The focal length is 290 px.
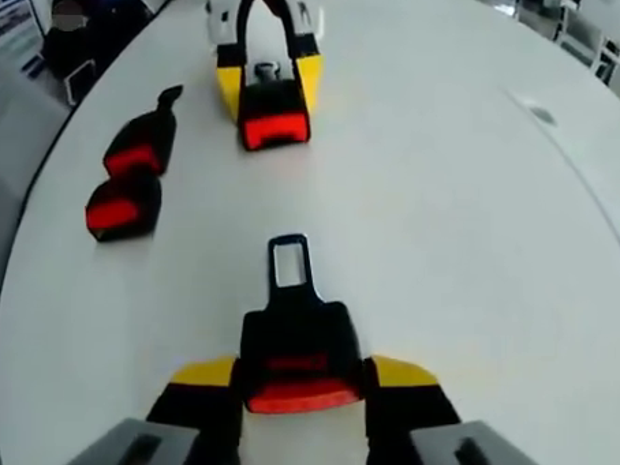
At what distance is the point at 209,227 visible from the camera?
0.172 metres

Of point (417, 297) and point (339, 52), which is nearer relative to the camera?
point (417, 297)

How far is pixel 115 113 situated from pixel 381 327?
0.363 m

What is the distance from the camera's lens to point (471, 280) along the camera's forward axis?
5.70 inches

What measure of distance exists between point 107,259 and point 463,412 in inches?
9.21

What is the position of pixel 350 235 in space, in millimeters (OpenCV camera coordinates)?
(23, 2, 164)

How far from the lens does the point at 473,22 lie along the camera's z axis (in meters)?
0.459

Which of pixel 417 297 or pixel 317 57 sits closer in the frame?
pixel 417 297

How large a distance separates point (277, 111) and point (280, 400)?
17.5cm

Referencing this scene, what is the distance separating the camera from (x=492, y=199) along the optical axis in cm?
17.5

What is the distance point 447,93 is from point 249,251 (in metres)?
0.253

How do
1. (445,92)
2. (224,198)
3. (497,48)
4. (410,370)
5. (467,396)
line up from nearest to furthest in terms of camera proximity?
(410,370) < (467,396) < (224,198) < (445,92) < (497,48)

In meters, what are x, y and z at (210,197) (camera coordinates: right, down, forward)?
(-0.067, -0.024, 0.185)

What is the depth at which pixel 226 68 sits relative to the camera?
0.645 ft

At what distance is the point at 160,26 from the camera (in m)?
0.534

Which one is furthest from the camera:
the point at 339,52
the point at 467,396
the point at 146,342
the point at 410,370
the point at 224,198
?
the point at 339,52

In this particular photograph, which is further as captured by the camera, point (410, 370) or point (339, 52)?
point (339, 52)

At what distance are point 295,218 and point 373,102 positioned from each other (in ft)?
0.471

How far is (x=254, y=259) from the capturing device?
159 millimetres

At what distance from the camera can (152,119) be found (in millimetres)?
204

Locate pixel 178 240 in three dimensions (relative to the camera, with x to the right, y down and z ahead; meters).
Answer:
(-0.083, 0.005, 0.168)

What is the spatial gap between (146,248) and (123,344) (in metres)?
0.064

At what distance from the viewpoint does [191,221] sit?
175 millimetres
